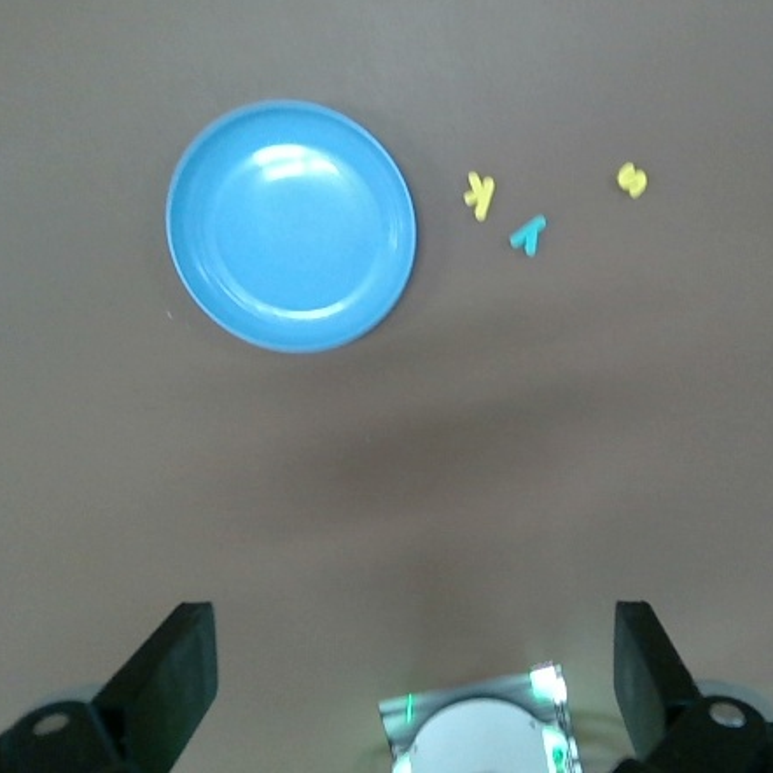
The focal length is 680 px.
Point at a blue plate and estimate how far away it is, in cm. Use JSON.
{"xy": [289, 203], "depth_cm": 55.7}
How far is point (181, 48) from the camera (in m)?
0.526
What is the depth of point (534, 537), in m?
0.660
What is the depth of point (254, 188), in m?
0.552
